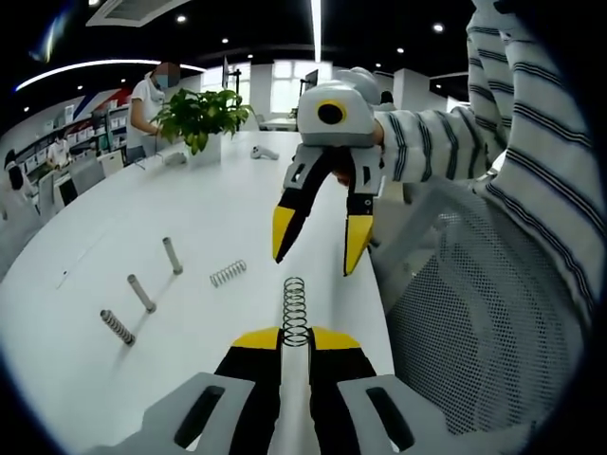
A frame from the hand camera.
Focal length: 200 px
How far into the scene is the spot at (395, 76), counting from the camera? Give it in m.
Approximately 3.311 m
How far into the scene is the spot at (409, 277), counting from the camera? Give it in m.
Approximately 0.241 m
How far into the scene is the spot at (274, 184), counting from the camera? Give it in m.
Approximately 0.542 m
